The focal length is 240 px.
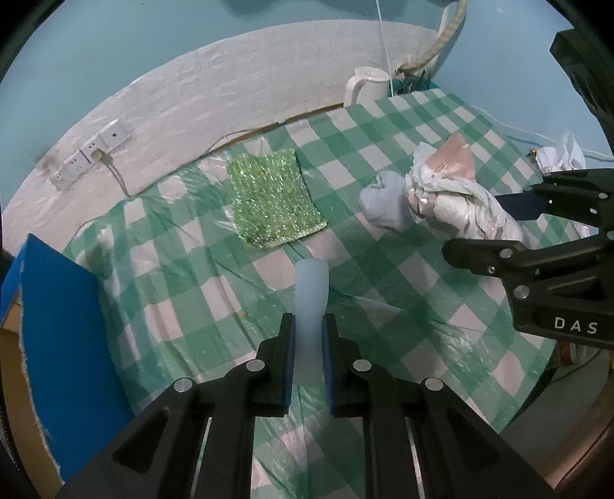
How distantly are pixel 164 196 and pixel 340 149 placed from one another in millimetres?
206

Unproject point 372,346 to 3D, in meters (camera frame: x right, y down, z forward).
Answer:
(0.052, 0.077, 0.172)

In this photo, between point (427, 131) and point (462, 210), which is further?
point (427, 131)

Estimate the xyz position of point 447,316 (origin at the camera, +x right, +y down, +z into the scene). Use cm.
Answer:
(12.6, 5.9, 17.8)

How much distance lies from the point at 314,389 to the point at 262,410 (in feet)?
0.36

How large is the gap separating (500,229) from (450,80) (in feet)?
3.77

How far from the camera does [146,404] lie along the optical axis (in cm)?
13.3

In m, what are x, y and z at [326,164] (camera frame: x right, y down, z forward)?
(0.022, -0.094, 0.251)

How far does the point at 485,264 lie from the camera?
0.09m

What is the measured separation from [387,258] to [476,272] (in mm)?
108

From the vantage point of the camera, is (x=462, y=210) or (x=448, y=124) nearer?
(x=462, y=210)

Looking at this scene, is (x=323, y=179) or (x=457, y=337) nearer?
(x=457, y=337)

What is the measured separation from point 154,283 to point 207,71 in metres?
0.66

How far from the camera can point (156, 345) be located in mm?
152

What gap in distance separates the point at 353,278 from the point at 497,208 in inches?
5.13

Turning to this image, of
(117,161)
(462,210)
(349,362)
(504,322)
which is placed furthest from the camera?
(117,161)

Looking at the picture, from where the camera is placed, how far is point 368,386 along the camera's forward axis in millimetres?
63

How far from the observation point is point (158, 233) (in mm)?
204

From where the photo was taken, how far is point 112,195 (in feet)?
2.06

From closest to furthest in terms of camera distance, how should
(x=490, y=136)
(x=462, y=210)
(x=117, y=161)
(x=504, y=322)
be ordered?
(x=462, y=210) → (x=504, y=322) → (x=490, y=136) → (x=117, y=161)

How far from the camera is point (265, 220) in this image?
0.692 ft

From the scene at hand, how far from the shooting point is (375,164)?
257 mm

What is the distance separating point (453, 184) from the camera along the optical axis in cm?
10.3
